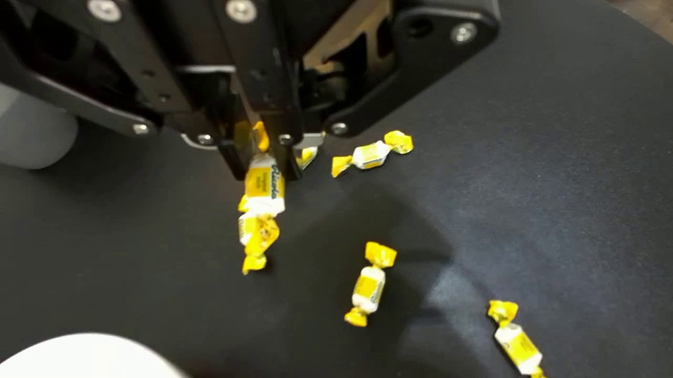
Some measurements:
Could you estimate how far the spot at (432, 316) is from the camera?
Depth: 24.1 cm.

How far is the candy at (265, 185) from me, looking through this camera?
I'd estimate 16.1 cm.

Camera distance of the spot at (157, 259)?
The depth is 29.1 cm.

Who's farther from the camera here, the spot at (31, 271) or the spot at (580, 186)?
Farther: the spot at (31, 271)

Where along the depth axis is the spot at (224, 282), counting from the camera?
Close to 27.4 cm.

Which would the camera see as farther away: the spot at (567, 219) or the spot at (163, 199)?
The more distant is the spot at (163, 199).

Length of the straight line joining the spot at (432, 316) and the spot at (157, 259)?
Somewhere around 20.3 cm.

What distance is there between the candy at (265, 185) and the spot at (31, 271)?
That's roughly 26.3 cm.

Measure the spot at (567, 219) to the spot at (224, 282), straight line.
That's roughly 23.6 cm.

